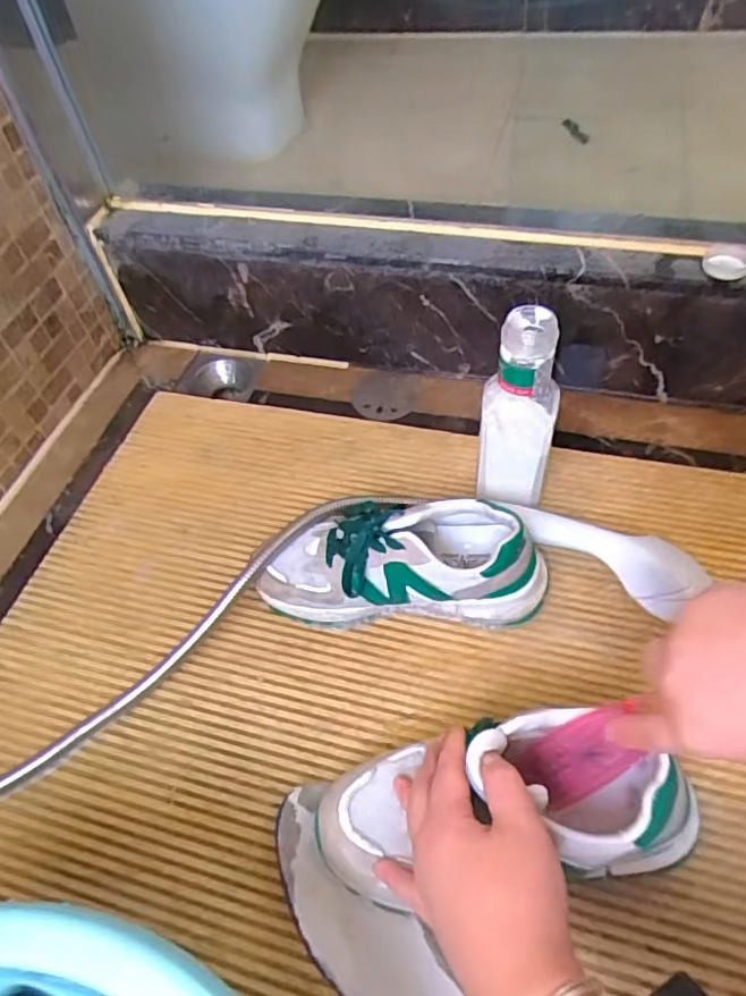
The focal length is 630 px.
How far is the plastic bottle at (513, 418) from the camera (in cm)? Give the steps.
Opposite edges: (536, 304), (503, 502)
Actual size across the view ≈ 16.9 cm
Size in pixels = sqrt((536 - 503)^2 + (502 - 304)^2) = 201 px
Depth = focal length * actual size / size in pixels = 630 * 16.9 / 201 = 53.0 cm
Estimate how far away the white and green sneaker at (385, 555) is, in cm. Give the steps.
Opposite edges: (258, 577), (548, 574)
Actual size across the view ≈ 24.0 cm
Size in pixels = sqrt((548 - 258)^2 + (577 - 574)^2) = 290 px
Depth = focal length * actual size / size in pixels = 630 * 24.0 / 290 = 52.1 cm
